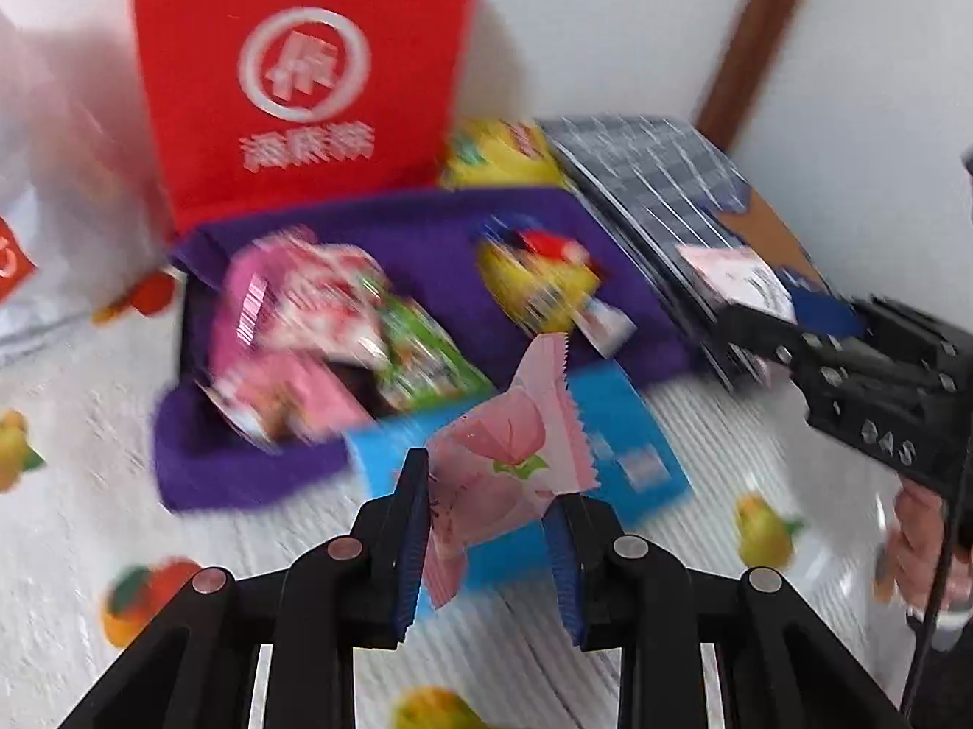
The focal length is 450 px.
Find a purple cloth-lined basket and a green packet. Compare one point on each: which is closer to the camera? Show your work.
Purple cloth-lined basket: at (420, 236), depth ≈ 37.0 cm
Green packet: at (429, 372), depth ≈ 24.7 cm
Comparison: 24.7 < 37.0
Closer: green packet
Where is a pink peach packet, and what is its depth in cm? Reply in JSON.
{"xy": [482, 492], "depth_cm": 11.2}
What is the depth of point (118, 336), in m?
0.260
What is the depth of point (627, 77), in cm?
48.7
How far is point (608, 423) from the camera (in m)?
0.222
